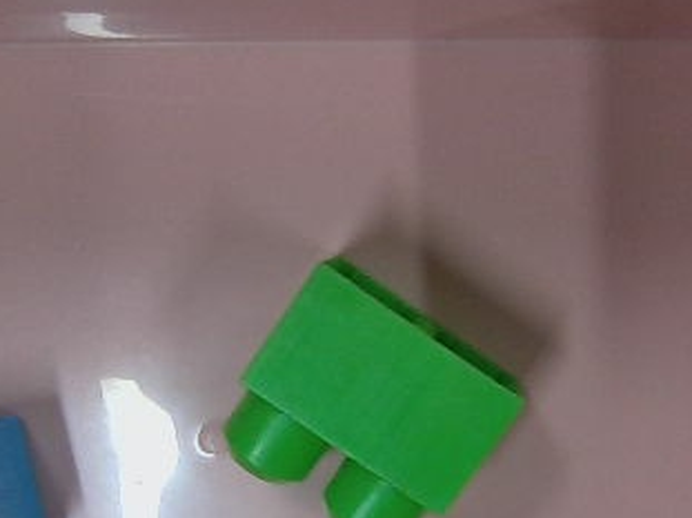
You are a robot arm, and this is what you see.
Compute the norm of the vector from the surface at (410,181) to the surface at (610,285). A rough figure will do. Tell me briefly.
Around 0.06m, point to point.

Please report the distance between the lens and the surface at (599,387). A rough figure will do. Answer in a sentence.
The camera is 0.28m from the surface at (599,387).

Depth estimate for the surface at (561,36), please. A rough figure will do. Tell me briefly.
Roughly 0.28m from the viewpoint.

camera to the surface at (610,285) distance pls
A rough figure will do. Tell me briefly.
Roughly 0.28m.

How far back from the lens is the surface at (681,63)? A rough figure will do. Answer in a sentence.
It's roughly 0.27m from the lens.

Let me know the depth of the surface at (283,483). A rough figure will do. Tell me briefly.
Maybe 0.30m.

